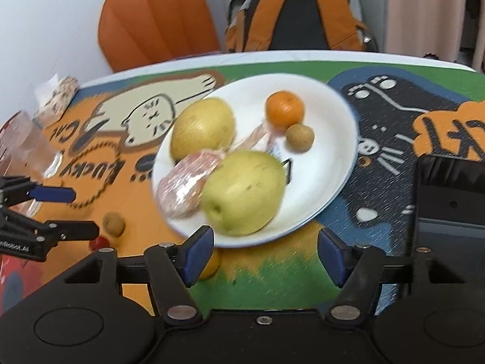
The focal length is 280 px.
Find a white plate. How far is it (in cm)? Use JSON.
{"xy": [330, 142], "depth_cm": 25.9}
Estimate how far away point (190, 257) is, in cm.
9.9
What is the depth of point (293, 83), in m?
0.30
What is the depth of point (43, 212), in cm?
36.8
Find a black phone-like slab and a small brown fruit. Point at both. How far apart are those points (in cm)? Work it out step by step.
Black phone-like slab: at (452, 195), depth ~ 20.0 cm
Small brown fruit: at (299, 138), depth ~ 26.2 cm
Difference across the image ~ 13.9 cm
Depth difference = 26.2 - 20.0 = 6.2 cm
Straight-line distance = sqrt(difference across the image**2 + depth difference**2) = sqrt(13.9**2 + 6.2**2) = 15.2 cm
